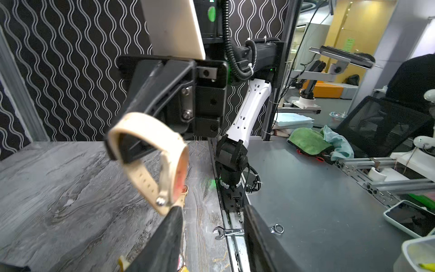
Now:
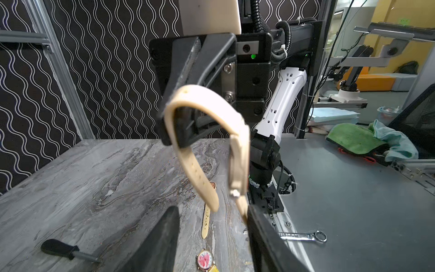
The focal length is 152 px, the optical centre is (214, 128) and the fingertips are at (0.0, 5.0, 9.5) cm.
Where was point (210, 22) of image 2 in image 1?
[176, 46]
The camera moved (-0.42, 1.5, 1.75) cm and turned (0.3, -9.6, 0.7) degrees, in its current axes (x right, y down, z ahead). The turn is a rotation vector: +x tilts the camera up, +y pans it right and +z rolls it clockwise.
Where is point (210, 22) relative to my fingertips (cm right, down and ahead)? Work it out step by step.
Match in image 1: (176, 46)
Lens distortion: small
Without the rotation = (176, 46) rotated by (-0.3, 9.6, -0.7) degrees = (201, 50)
Shift in y = 50 - 22 = 28 px
Pixels from centre = 50 - 128 = -78 px
Depth = (focal length * move down - pixels from centre * move ahead) / shift = (152 * 1.5 - (-78) * 1.75) / 28 = (228 - (-136.5)) / 28 = 364.5 / 28 = 13.0 cm
Right of the camera ~ -0.3 cm
Down from the camera ~ -8.5 cm
From the fingertips = (right, down, depth) - fingertips = (-0.3, -8.5, 13.0) - (0.0, 5.0, 9.5) = (-0.3, -13.5, 3.5) cm
Between the fingers? no
